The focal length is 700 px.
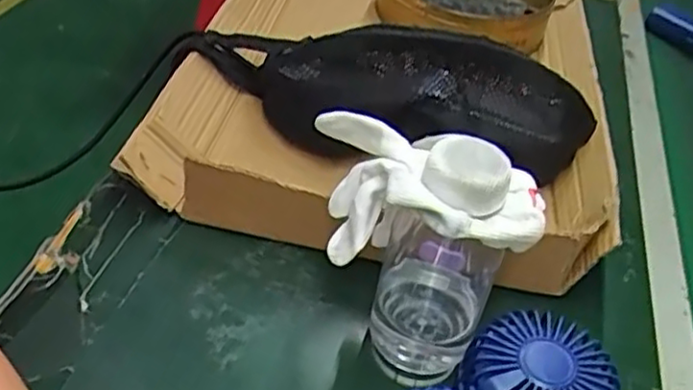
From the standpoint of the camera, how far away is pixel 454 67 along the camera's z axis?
21.06 inches

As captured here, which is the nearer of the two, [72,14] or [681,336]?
[681,336]

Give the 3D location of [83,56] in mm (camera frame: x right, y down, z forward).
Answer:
(-631, -332, 1684)

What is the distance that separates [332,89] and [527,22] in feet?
0.750

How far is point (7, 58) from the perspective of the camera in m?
1.671

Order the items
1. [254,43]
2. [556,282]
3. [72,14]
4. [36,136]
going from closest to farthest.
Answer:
[556,282] < [254,43] < [36,136] < [72,14]

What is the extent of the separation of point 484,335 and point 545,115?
0.211 meters

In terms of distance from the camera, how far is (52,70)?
164.7 centimetres

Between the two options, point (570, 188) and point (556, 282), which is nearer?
point (556, 282)

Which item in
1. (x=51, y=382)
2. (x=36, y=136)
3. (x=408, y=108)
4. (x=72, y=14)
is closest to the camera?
(x=51, y=382)

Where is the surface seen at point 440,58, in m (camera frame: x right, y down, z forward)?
(0.070, -0.103, 0.529)

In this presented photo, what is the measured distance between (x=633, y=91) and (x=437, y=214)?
15.78 inches

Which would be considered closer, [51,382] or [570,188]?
[51,382]

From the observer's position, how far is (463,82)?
20.93 inches

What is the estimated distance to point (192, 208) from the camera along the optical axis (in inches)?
19.30

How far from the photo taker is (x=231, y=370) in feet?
1.354

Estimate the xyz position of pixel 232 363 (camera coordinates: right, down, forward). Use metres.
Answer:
(-0.067, 0.099, 0.415)

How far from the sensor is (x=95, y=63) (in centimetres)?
165.2

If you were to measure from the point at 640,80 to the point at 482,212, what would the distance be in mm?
371

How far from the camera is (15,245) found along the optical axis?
1.169 metres

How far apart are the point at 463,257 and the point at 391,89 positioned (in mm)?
169

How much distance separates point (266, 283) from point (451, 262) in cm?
12.6

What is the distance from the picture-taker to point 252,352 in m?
0.426
